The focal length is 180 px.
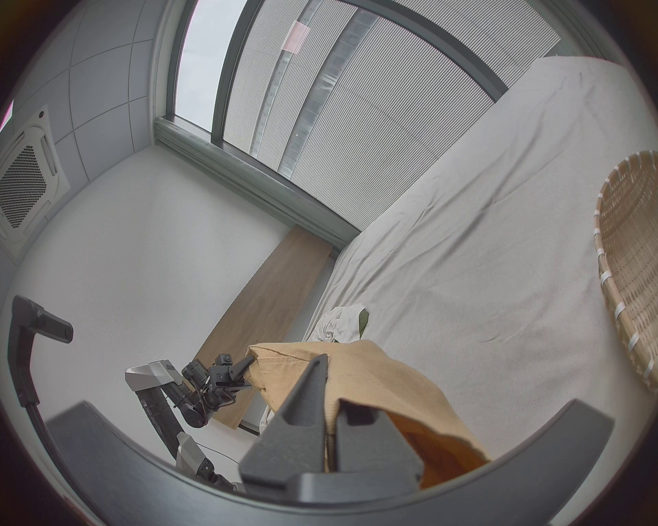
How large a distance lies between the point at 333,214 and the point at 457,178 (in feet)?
3.278

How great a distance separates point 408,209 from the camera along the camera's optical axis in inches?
31.89

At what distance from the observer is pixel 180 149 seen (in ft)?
4.062

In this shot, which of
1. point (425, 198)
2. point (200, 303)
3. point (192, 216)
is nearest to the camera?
point (425, 198)

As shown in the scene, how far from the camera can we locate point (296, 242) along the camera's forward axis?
1.459 meters

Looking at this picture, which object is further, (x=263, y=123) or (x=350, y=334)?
(x=263, y=123)

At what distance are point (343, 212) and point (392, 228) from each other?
0.665 m

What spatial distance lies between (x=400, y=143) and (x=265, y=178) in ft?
3.379

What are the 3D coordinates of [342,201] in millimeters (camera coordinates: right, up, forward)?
(107, 493, 1364)

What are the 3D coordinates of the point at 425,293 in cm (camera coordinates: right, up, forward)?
(24.0, -7.2, 40.3)

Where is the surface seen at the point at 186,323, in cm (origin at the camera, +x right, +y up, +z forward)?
(-85.9, -35.5, 86.3)

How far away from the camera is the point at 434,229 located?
51.2cm

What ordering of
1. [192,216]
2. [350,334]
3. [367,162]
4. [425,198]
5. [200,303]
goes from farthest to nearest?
1. [192,216]
2. [367,162]
3. [200,303]
4. [425,198]
5. [350,334]

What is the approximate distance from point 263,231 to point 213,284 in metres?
0.604

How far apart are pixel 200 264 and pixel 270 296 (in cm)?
54.9

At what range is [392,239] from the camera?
30.01 inches

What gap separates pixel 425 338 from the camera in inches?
12.82

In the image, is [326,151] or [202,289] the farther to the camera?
[326,151]

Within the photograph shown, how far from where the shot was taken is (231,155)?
1.248 meters

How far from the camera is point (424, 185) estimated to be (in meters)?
0.788

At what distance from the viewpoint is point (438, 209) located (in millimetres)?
549

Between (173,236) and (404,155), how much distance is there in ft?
5.591

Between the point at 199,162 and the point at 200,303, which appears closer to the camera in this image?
the point at 200,303
